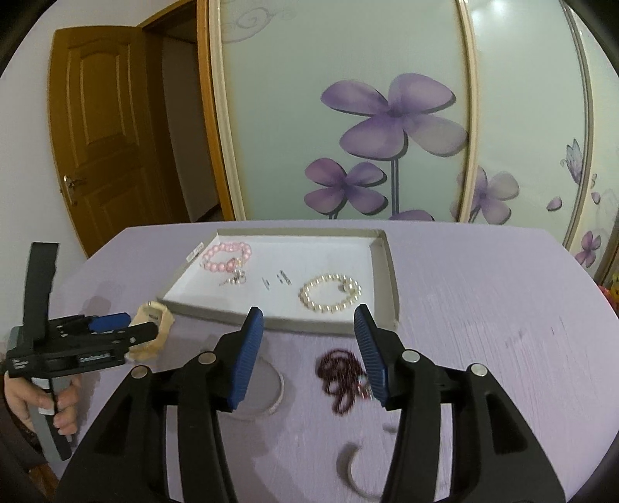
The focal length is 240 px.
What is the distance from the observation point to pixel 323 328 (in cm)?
22.7

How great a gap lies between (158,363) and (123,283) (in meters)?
0.225

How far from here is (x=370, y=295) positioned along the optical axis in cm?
28.1

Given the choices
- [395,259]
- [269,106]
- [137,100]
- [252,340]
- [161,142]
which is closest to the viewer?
[252,340]

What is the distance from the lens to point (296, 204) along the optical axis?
0.819 m

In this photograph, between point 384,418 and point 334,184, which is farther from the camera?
point 334,184

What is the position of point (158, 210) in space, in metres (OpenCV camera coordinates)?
(-1.129, -0.302, 1.515)

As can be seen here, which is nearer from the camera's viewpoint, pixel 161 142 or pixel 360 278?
pixel 360 278

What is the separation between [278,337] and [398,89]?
72.0cm

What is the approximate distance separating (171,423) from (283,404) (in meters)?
0.110

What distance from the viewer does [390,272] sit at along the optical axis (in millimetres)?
288

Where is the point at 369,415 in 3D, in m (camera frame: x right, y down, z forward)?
(0.049, 0.135, 0.157)

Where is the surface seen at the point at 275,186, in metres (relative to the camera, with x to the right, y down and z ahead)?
(-0.117, -0.221, 0.793)

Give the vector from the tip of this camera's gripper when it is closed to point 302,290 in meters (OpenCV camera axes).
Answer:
(-0.009, 0.011, 0.159)

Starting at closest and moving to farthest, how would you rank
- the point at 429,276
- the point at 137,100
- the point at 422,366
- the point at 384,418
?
the point at 422,366, the point at 384,418, the point at 429,276, the point at 137,100

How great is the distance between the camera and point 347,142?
2.227 ft

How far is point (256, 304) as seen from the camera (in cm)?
28.2

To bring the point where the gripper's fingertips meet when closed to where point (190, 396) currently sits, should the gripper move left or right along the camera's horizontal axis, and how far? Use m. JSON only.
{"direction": "left", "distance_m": 0.037}

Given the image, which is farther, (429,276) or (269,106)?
(269,106)

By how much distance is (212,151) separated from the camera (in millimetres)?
720

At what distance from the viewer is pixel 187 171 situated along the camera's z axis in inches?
74.53

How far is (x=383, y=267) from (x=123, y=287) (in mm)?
433

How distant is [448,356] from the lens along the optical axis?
0.627 feet

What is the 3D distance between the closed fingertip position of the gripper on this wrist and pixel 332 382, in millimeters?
102

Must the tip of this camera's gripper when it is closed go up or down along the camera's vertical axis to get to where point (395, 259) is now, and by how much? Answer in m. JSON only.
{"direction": "up", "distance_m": 0.024}

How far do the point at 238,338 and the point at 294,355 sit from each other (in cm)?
14.5

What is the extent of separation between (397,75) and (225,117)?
557mm
